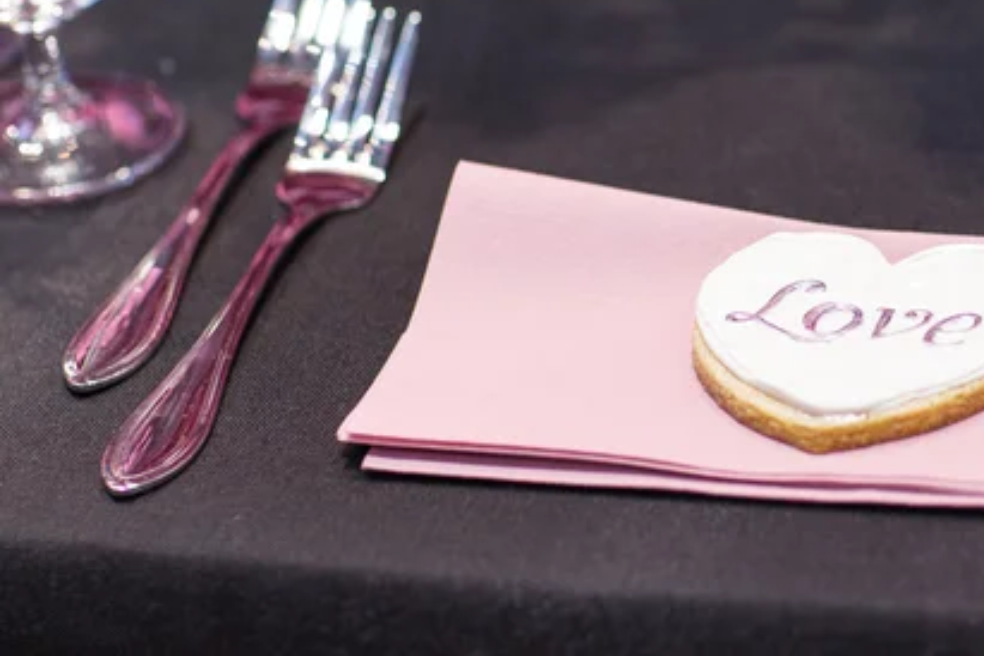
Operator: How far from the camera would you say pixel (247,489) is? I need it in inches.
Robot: Approximately 24.2 inches.
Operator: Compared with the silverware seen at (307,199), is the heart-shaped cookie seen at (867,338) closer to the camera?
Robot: yes
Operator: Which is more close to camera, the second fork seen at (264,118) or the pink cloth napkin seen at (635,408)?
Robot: That would be the pink cloth napkin.
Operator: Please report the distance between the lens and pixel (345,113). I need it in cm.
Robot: Pixel (345,113) sits about 74.7 centimeters away.
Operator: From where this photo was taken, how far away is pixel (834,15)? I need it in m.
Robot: Looks like 0.823 meters.
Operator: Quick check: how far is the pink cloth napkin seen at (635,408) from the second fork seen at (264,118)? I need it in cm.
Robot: Somewhere around 18.5 centimeters.
